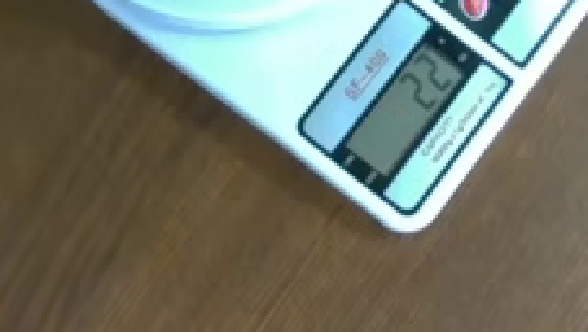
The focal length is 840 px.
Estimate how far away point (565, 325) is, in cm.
32.2
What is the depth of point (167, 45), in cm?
32.3
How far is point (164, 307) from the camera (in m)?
0.33
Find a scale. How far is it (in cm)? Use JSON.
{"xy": [371, 37], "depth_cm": 32.4}
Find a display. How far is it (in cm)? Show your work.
Position in the image: (405, 112)
Endpoints: (366, 162), (443, 58)
Size in pixels = sqrt((443 - 366)**2 + (162 - 58)**2) = 129 px
Real size ~ 5.1 cm
Depth = focal length * real size / size in pixels = 840 * 5.1 / 129 = 33.2 cm
